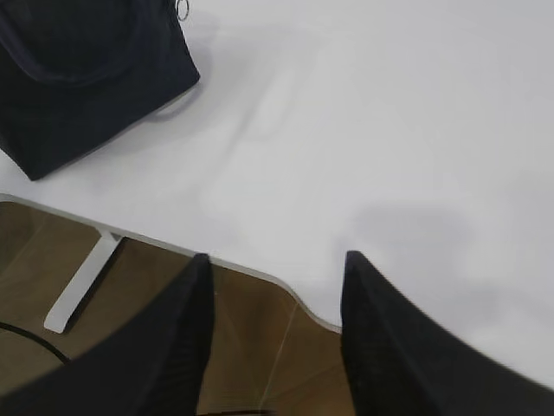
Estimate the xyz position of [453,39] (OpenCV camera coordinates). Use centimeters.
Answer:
(22.6, -19.8, 55.6)

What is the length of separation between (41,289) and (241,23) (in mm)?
1046

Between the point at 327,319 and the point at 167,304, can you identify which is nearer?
the point at 167,304

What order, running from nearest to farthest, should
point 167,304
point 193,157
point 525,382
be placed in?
point 525,382, point 167,304, point 193,157

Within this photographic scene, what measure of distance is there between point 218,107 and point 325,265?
245mm

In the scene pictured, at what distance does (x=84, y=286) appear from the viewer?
1218 millimetres

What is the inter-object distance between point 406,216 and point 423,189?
38 millimetres

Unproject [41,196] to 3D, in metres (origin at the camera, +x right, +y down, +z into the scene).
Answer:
(-0.253, 0.004, 0.458)

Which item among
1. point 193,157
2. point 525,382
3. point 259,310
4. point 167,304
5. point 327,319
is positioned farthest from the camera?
point 259,310

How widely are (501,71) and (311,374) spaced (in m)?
0.845

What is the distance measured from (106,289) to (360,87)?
1.016 metres

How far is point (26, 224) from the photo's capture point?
1.400m

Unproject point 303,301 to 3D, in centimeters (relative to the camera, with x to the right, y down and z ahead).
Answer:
(2.1, 9.3, 36.5)

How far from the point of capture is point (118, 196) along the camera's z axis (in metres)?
0.449

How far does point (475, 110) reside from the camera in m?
0.479

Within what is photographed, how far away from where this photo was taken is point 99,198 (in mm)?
450

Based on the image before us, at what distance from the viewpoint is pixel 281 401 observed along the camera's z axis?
3.435 feet

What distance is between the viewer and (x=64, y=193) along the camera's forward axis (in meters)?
0.457

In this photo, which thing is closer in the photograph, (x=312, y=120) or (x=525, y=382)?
(x=525, y=382)

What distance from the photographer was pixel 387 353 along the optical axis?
0.080 m

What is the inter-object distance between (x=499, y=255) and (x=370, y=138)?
0.570 feet

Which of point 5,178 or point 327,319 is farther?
point 5,178

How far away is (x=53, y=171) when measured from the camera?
47.4cm
